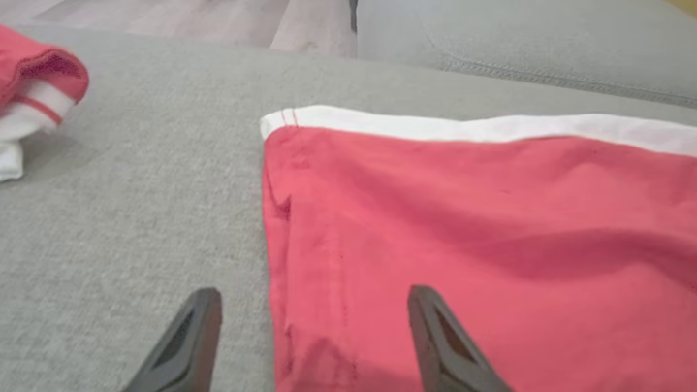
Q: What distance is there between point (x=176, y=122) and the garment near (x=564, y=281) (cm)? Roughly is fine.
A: around 19cm
